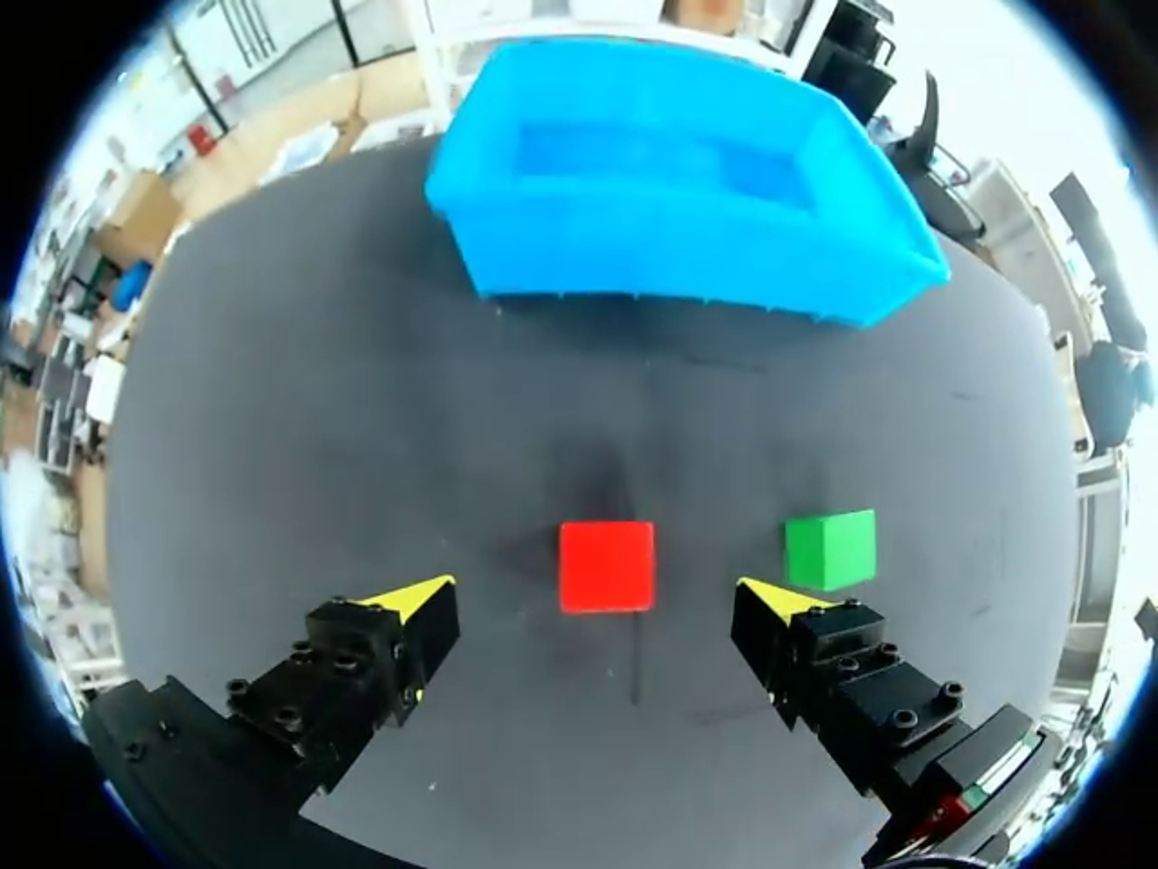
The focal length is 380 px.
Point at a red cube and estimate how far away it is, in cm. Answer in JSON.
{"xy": [607, 567], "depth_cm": 11.5}
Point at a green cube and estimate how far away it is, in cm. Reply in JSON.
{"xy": [831, 549], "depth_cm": 12.2}
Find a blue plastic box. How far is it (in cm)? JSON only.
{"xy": [679, 201], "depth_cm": 10.5}
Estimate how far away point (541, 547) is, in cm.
14.5
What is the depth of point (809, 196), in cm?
19.5
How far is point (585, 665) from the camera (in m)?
0.136
